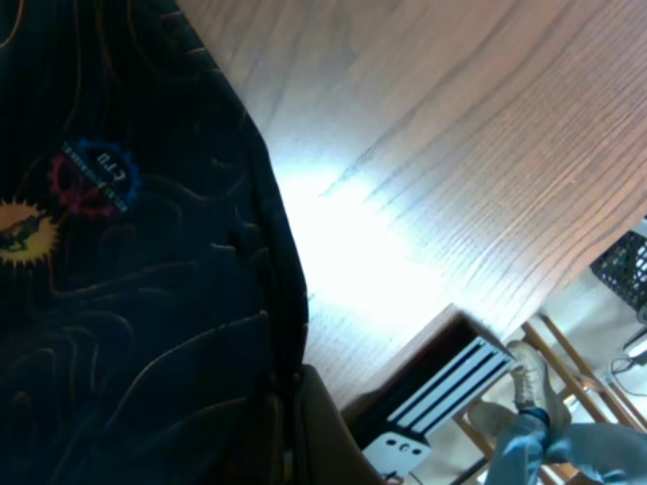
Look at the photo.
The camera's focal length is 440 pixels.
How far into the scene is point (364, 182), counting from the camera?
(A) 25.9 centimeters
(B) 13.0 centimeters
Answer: A
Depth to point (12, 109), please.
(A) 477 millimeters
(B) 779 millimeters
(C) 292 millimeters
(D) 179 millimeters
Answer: D
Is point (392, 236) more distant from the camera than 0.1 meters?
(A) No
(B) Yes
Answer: B
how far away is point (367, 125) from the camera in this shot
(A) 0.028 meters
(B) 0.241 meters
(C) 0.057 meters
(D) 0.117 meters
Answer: B
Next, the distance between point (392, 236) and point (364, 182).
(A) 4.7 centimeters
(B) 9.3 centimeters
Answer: A
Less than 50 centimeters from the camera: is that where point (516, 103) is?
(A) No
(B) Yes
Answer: B
